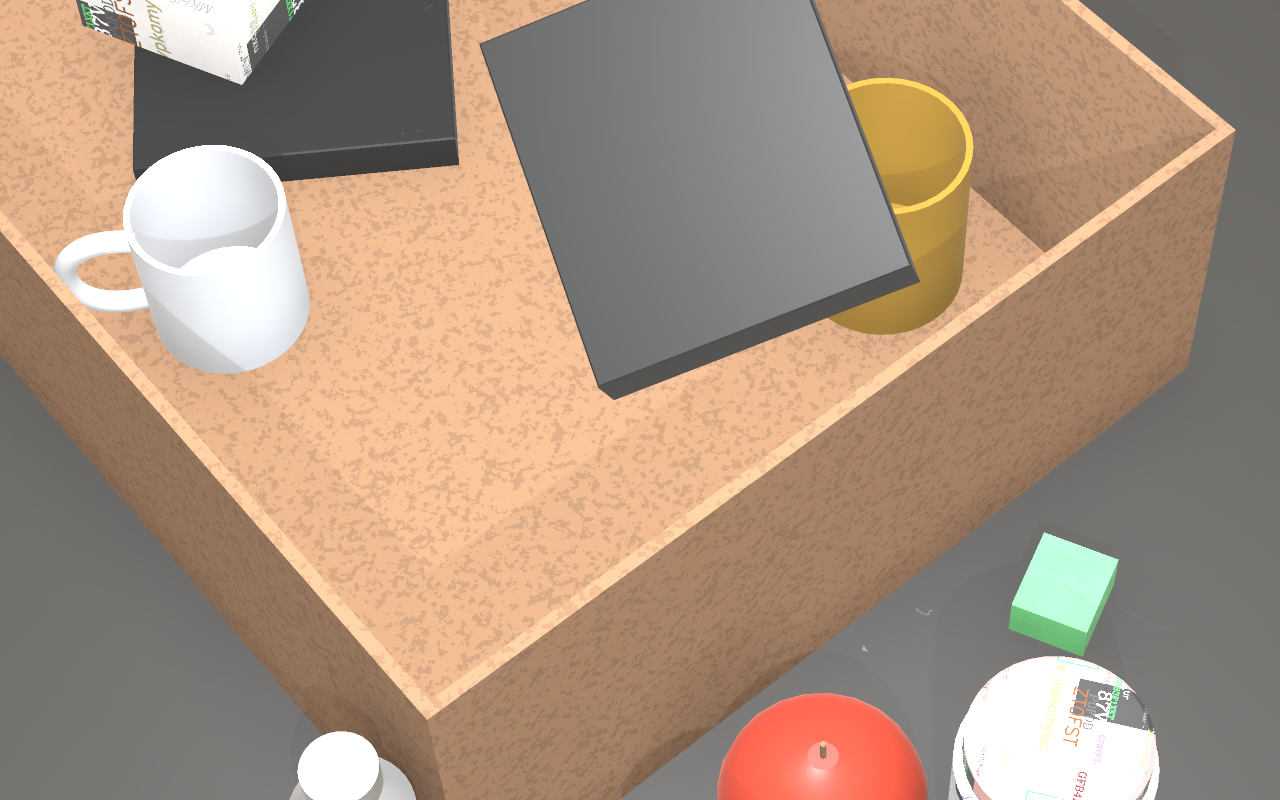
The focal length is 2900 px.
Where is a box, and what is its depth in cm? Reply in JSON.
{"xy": [695, 177], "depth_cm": 121.1}
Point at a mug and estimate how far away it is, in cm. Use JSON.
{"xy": [205, 232], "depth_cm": 132.6}
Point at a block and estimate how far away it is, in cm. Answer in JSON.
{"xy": [1063, 594], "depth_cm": 120.5}
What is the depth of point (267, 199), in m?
1.294
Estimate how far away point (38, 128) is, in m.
1.387
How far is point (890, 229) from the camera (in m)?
1.190
